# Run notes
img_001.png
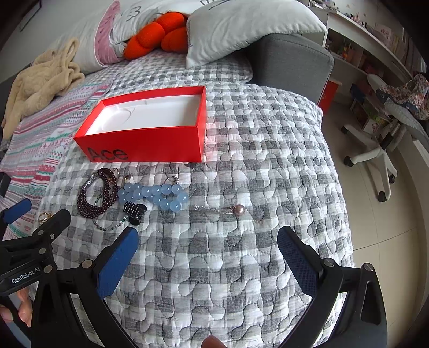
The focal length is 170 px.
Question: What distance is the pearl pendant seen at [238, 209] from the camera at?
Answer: 16.5 cm

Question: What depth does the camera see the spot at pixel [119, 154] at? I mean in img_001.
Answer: 19.7 cm

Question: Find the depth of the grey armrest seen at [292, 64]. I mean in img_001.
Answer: 27.9 cm

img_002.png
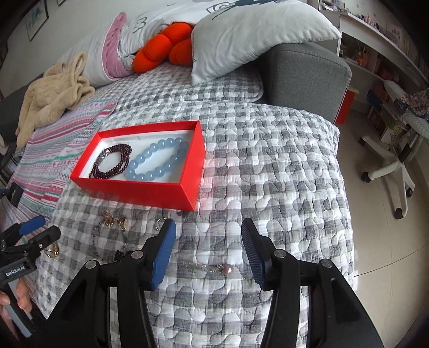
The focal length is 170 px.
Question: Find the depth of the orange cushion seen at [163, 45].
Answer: 48.8 cm

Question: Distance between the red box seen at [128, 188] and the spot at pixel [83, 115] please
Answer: 62.0 cm

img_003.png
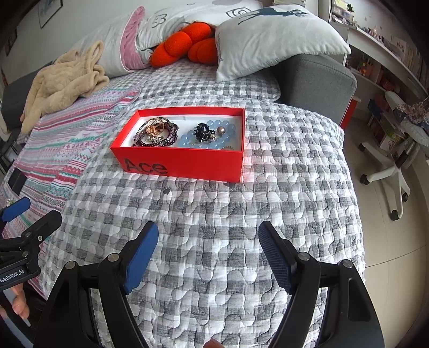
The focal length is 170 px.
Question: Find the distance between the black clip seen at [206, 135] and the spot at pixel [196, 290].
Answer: 18.1 cm

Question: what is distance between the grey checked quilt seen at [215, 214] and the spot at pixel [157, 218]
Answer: 7.2 cm

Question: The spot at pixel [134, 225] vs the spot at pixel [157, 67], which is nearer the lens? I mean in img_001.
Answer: the spot at pixel [134, 225]

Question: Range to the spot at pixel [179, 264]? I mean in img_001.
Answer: 14.1 cm

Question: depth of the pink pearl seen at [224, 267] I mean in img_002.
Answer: 14.3 cm

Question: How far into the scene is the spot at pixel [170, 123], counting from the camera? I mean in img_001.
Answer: 18.9 cm

